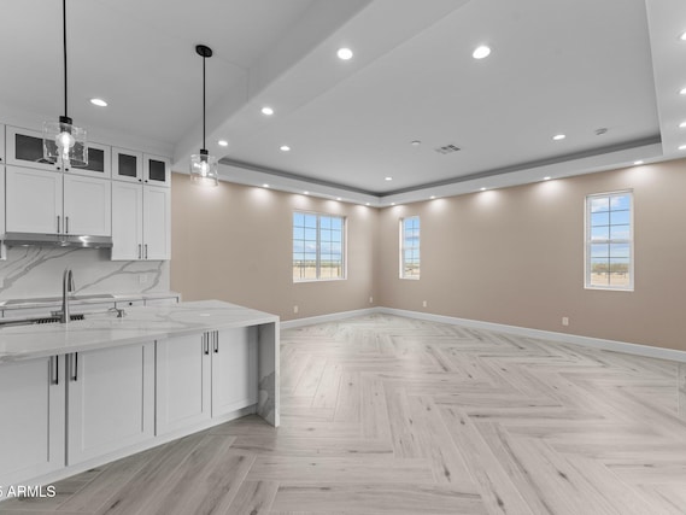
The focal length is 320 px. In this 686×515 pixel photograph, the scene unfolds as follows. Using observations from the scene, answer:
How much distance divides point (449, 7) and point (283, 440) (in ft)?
9.53

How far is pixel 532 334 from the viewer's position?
5319 mm

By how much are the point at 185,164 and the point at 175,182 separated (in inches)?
17.3

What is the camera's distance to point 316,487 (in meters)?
1.92

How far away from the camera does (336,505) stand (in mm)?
1771

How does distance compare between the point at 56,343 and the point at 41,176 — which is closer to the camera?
the point at 56,343

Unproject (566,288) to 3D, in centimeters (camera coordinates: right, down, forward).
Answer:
(352, 49, 497)

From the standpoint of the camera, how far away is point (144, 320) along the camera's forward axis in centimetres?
244

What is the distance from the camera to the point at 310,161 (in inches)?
205

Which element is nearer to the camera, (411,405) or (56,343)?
(56,343)

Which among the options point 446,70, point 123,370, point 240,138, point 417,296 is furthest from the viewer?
point 417,296

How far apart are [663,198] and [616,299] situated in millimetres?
1471

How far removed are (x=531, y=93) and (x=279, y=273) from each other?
4.65 m

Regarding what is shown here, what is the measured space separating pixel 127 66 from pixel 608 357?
246 inches

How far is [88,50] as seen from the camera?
8.22ft

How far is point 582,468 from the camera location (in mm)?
2023

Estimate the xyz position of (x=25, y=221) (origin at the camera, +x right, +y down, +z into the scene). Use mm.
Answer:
(-3427, -393, 3640)

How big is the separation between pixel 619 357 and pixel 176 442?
5.23 meters

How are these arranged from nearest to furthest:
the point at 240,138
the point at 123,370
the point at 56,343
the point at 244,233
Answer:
the point at 56,343 < the point at 123,370 < the point at 240,138 < the point at 244,233

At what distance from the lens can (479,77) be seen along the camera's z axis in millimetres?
2733

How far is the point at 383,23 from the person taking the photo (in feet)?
5.71

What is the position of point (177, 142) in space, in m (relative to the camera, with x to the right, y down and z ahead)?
(-2.23, -1.56, 4.48)

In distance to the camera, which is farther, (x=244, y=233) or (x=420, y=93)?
(x=244, y=233)
